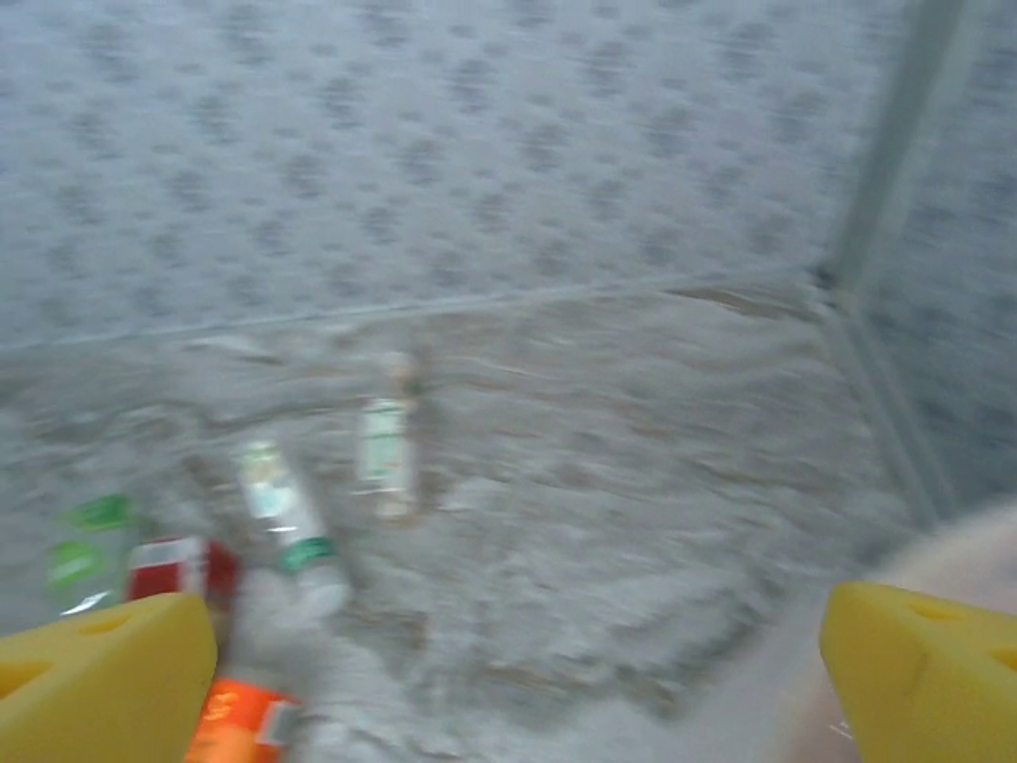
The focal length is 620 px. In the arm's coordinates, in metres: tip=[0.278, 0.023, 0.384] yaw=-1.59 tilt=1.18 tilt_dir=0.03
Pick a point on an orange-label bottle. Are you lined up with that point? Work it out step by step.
Orange-label bottle: at (248, 719)
Going straight down, the gripper lands: below the picture
Gap right in the picture ≈ -0.205 m
Gap up in the picture ≈ 0.068 m
Picture right, in the arm's axes = (cos(yaw), sin(yaw)) = (cos(-1.59), sin(-1.59)) = (-0.019, -1.000)
Picture up, in the arm's axes = (-sin(yaw), cos(yaw)) = (1.000, -0.019)
Move = gap right × picture right + gap up × picture up = -0.205 × (-0.019, -1.000) + 0.068 × (1.000, -0.019) = (0.072, 0.204) m
New position = tip + move = (0.278, 0.023) + (0.072, 0.204) = (0.350, 0.227) m
Length of the move = √(0.072² + 0.204²) = 0.216 m
Lined up (within 0.02 m)? 0.216 ≥ 0.02, so no
